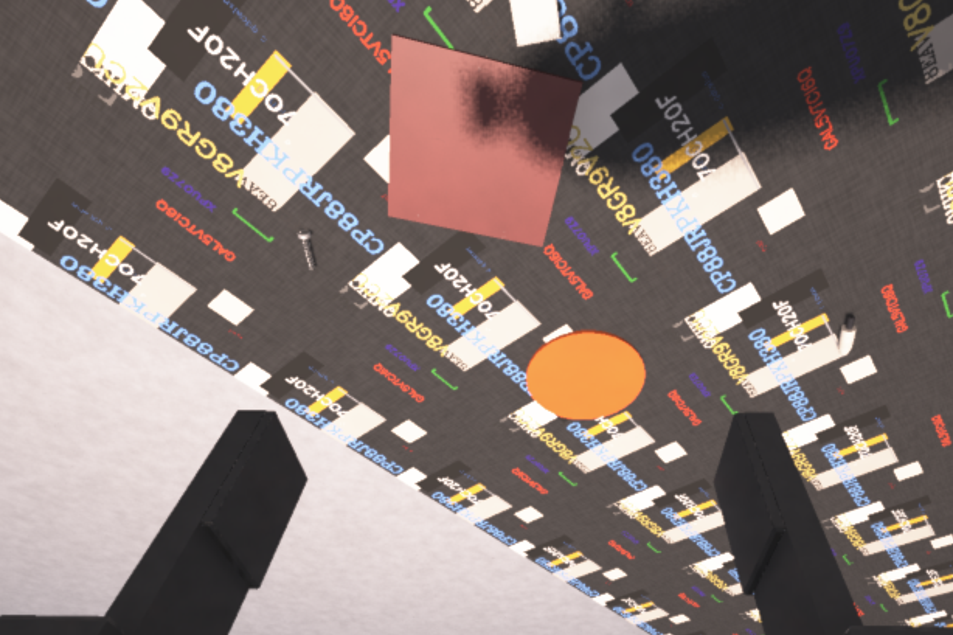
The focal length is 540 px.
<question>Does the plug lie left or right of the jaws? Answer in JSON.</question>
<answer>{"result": "right"}</answer>
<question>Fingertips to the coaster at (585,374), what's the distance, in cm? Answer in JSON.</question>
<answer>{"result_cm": 33.4}</answer>
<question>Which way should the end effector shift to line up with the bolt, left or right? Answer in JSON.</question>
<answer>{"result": "left"}</answer>
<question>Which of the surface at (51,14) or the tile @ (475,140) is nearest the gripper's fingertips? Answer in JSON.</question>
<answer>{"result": "tile @ (475,140)"}</answer>
